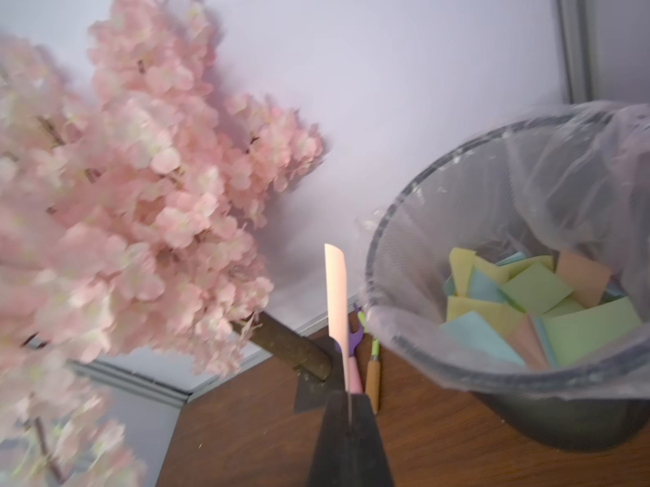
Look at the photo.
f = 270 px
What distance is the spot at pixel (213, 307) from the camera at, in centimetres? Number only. 34.9
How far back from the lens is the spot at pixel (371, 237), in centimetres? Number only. 29.2
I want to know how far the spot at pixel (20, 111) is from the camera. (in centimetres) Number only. 23.7
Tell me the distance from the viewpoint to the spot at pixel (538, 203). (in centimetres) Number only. 27.4
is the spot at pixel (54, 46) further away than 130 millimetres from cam Yes
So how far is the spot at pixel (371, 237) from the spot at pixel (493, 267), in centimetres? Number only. 17.8
